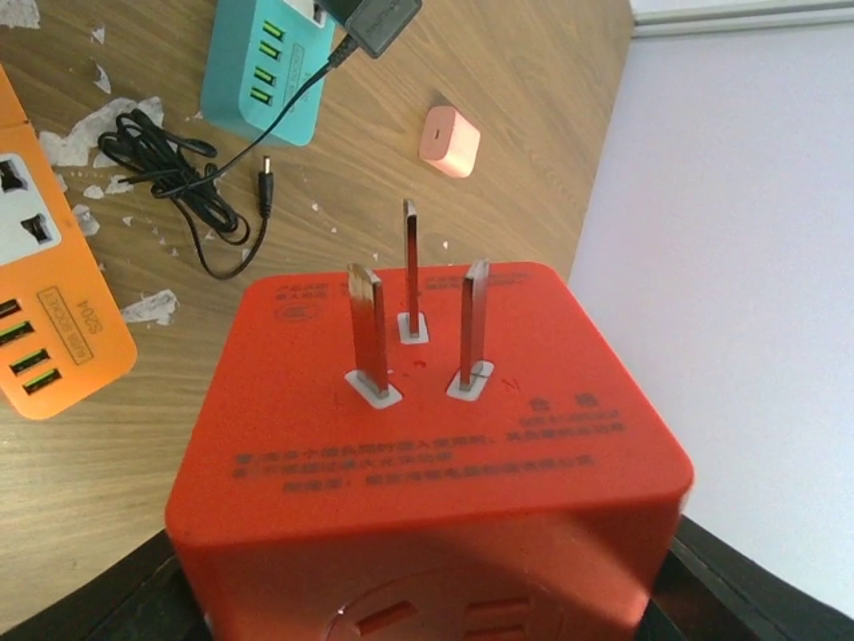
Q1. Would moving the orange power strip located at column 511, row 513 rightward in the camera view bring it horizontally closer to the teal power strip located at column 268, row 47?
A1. no

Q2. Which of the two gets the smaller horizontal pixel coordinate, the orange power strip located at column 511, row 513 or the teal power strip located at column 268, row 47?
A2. the teal power strip

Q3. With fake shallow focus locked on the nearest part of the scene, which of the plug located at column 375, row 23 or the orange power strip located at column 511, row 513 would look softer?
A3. the plug

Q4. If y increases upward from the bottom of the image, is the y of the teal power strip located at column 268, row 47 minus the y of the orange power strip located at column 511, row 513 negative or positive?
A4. positive

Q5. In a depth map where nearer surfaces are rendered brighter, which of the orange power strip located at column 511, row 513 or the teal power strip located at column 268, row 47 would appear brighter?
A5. the orange power strip

